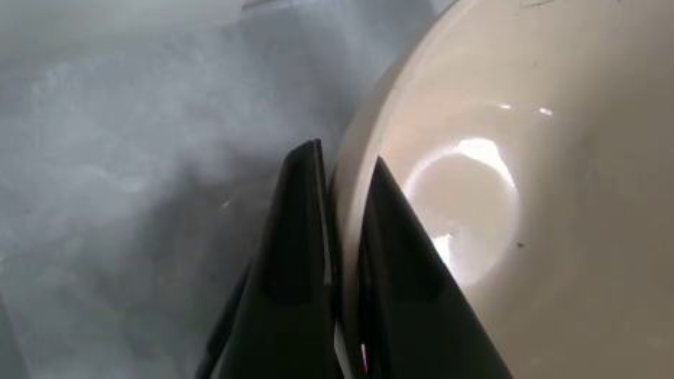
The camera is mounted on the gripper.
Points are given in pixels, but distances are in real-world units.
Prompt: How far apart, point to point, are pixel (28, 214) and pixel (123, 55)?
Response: 10.7 inches

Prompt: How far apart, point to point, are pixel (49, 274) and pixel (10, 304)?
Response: 2.6 inches

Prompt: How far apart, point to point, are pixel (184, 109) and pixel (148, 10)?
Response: 8.7 inches

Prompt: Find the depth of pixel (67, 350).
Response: 26.2 inches

